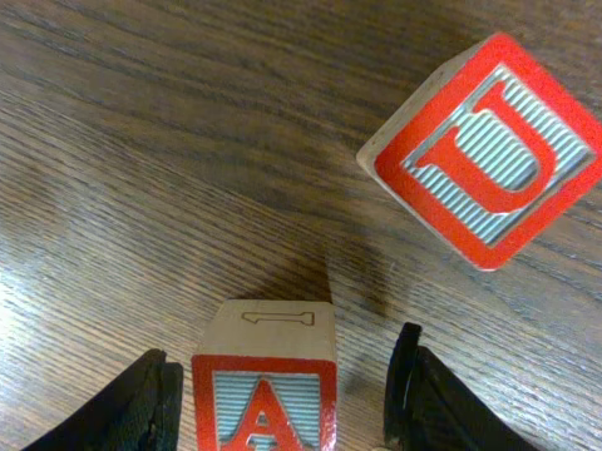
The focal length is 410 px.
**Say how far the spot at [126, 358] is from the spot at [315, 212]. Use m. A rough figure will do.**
around 0.07m

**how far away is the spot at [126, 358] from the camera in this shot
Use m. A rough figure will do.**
around 0.12m

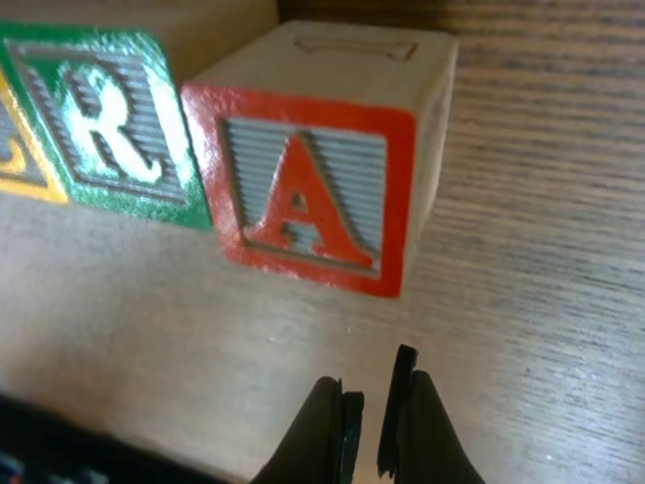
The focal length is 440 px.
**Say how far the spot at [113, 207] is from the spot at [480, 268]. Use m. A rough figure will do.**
around 0.07m

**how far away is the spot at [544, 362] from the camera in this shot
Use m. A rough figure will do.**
around 0.10m

